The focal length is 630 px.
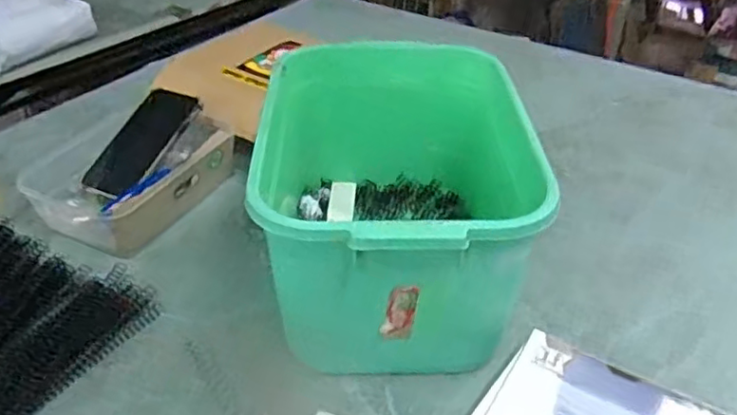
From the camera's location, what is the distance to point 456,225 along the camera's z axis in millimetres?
455

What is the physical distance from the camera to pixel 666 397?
1.640 feet

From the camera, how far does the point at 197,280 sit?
2.180 feet

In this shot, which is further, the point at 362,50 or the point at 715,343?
the point at 362,50

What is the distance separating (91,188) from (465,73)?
0.473 m

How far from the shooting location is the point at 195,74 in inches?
35.10

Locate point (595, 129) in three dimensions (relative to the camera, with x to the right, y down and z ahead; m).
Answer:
(0.343, -0.118, 0.967)

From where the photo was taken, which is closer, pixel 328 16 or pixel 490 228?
pixel 490 228

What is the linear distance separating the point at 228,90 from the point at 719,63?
2.010 m

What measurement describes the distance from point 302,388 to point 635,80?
2.864 feet

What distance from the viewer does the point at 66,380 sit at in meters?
0.554

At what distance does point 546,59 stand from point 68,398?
3.189 feet

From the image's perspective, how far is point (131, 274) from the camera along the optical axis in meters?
0.657

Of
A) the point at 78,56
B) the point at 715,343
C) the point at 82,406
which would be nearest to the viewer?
the point at 82,406

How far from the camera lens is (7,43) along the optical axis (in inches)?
54.87

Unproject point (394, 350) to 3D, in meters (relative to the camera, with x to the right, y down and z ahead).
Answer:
(0.023, 0.127, 0.557)

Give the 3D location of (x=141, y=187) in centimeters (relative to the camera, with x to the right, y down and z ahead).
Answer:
(-25.4, -2.2, 70.4)

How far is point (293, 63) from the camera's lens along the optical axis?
67.5 centimetres

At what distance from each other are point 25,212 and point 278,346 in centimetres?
38.5

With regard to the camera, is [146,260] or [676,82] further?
[676,82]

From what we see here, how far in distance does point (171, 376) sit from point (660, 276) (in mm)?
505

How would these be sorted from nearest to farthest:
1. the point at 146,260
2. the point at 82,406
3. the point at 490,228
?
the point at 490,228
the point at 82,406
the point at 146,260

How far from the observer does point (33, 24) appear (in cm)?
144.2
